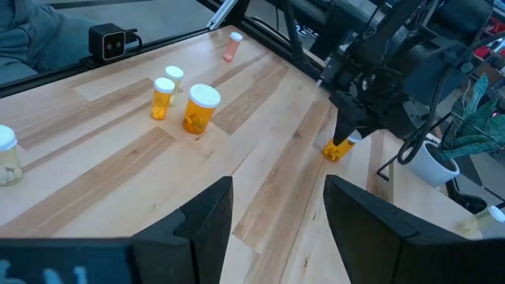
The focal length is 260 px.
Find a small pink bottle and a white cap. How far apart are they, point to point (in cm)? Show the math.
Small pink bottle: at (235, 36), depth: about 56.8 cm
White cap: at (203, 95), depth: about 36.3 cm
Offset across the image: about 17.3 cm
Depth offset = 56.8 - 36.3 = 20.5 cm
Straight-line distance = sqrt(offset across the image^2 + depth offset^2) = sqrt(17.3^2 + 20.5^2) = 26.8 cm
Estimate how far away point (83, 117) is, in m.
0.332
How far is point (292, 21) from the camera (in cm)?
68.2
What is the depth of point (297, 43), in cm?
70.9
